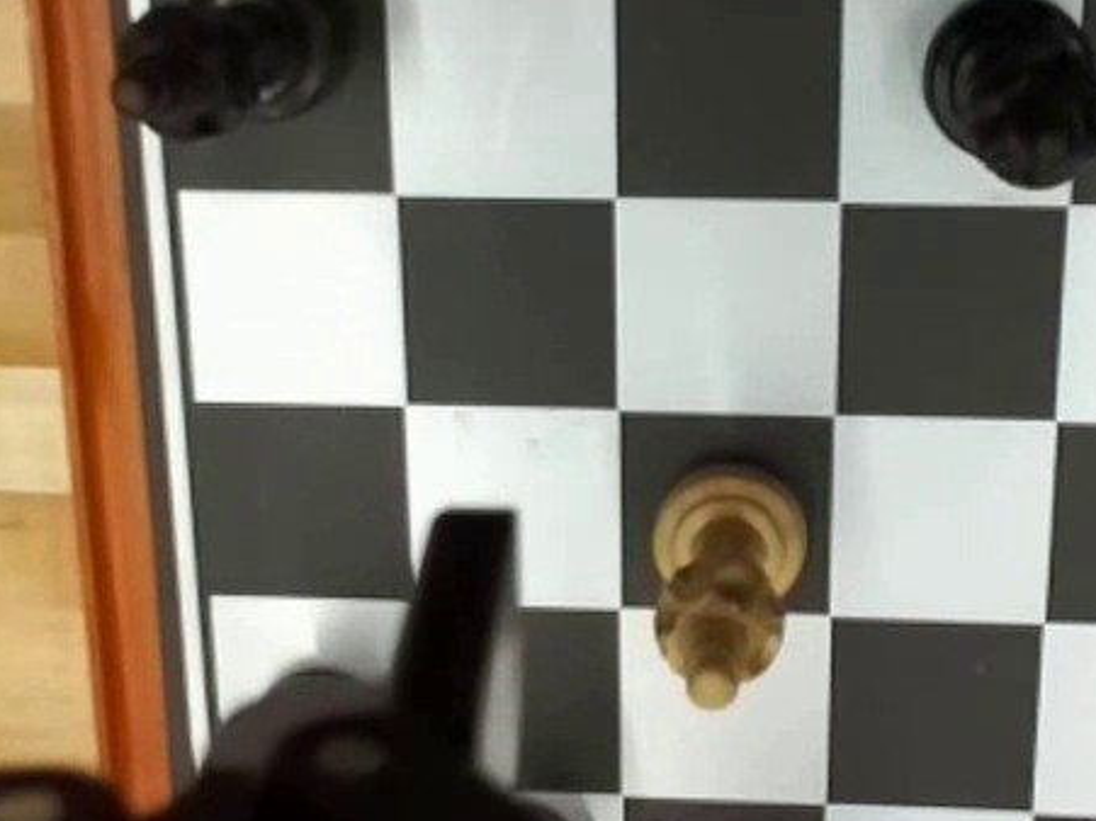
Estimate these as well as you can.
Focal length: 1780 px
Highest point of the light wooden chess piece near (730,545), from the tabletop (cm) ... 7.9
